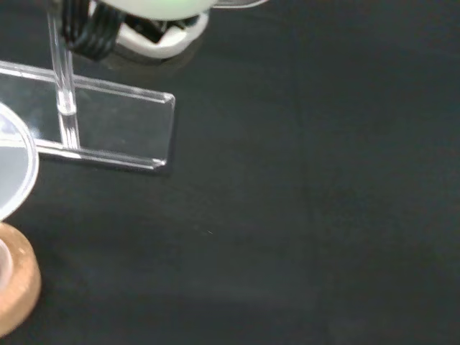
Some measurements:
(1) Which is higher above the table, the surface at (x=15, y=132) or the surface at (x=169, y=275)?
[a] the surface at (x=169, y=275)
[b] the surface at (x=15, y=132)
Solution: b
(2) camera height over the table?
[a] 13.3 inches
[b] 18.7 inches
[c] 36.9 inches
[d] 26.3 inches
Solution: a
